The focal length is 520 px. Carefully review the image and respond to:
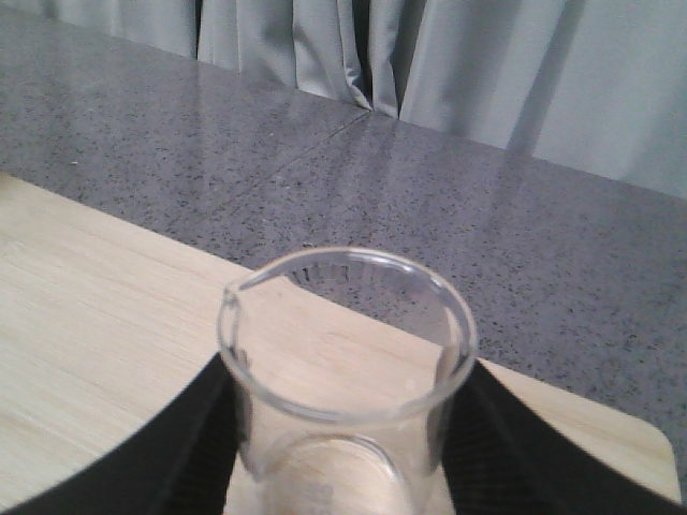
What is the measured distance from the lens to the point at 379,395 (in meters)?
0.141

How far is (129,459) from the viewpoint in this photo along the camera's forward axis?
7.4 centimetres

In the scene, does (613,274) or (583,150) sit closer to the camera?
(613,274)

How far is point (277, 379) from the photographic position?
0.423ft

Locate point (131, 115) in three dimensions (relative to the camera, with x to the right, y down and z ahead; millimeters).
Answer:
(-160, -97, 392)

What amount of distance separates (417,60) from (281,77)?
145mm

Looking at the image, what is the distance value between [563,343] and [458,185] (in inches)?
6.77

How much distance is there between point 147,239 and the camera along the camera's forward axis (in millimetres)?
222

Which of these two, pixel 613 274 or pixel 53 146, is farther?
pixel 53 146

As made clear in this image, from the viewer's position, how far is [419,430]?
98 millimetres

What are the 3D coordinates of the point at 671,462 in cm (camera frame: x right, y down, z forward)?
(9.9, 6.6, 16.1)

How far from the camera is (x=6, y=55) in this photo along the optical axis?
0.462 meters

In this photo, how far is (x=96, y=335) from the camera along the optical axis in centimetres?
17.1

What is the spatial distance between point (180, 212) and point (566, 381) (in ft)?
0.673

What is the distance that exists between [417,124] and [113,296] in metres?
0.368

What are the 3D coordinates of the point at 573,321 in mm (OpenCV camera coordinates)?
(110, 36, 256)

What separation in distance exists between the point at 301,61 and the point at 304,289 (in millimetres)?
461

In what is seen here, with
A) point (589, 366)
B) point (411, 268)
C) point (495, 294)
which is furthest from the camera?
point (495, 294)

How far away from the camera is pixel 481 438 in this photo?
90 mm

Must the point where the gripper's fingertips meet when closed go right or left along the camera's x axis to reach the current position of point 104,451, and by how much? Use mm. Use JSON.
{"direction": "left", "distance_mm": 63}

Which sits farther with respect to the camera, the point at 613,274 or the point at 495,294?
the point at 613,274

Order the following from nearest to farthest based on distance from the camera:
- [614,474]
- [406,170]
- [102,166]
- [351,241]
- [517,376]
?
[614,474]
[517,376]
[351,241]
[102,166]
[406,170]

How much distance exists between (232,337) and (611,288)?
0.253 metres

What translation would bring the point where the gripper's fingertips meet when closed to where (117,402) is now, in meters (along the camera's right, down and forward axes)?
(-0.065, 0.012, 0.032)

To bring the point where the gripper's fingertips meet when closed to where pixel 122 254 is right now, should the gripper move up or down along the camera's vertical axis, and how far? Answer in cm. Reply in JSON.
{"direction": "up", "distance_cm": 2.8}

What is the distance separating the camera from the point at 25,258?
200 mm

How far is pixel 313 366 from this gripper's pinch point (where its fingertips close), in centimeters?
3.5
